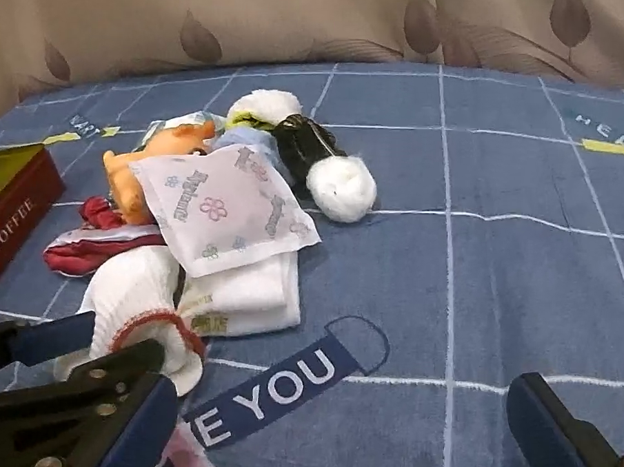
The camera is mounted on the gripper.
[request] Moving a pointer rightward across the image, is the white fluffy ball at (340,186) reached after the white printed packet at (220,211)?
[reply] Yes
[request] If the white printed packet at (220,211) slides right in the image, does the sideways gap between it and the white fluffy ball at (340,186) get smaller?
[reply] Yes
